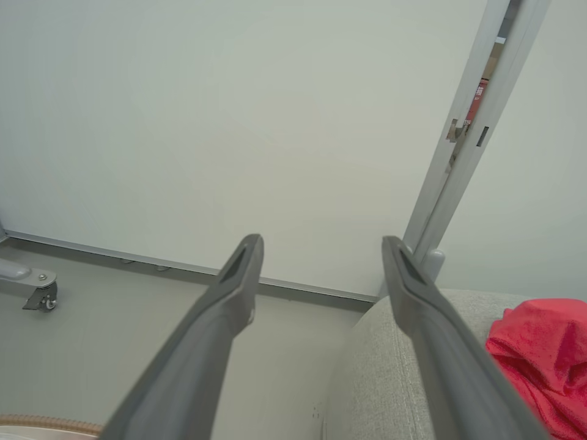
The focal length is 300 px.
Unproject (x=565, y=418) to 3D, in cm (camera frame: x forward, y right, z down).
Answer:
(17.6, 18.8, 13.7)

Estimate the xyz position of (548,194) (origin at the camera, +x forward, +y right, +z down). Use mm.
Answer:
(522, 478, -50)

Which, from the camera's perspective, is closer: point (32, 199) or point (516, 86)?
point (516, 86)

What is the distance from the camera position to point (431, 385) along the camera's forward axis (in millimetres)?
64

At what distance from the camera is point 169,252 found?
0.72 m

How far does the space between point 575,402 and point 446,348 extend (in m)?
0.22

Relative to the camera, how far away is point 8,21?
0.53 meters

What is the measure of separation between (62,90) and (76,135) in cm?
8.3

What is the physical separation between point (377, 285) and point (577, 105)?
1.598ft

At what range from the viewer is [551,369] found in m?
0.18

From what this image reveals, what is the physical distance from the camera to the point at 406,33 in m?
0.45

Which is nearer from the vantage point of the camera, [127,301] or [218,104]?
[218,104]

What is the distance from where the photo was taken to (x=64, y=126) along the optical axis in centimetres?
60.8

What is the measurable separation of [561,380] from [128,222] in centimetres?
76.5

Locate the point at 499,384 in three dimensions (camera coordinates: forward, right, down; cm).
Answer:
(5.4, 4.1, 3.3)

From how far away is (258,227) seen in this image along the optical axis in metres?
0.65

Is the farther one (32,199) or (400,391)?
(32,199)

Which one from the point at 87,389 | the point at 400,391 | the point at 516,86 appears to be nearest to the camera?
the point at 400,391

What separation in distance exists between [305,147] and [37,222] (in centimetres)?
67.7

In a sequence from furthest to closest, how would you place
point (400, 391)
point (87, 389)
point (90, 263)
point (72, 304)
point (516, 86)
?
point (90, 263)
point (72, 304)
point (87, 389)
point (516, 86)
point (400, 391)

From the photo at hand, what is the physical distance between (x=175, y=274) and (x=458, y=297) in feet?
2.32

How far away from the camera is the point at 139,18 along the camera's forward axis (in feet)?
1.63

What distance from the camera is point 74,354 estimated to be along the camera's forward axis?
593 millimetres
